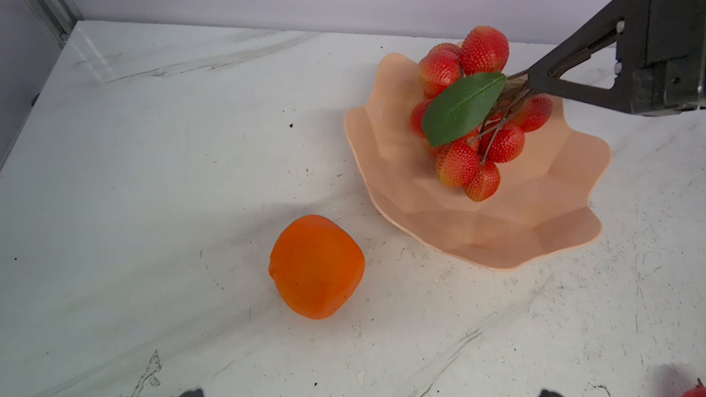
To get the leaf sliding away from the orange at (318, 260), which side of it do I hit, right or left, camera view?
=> left
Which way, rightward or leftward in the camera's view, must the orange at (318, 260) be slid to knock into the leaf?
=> rightward
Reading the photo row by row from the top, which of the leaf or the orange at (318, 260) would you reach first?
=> the leaf
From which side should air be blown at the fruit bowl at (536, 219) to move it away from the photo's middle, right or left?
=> left
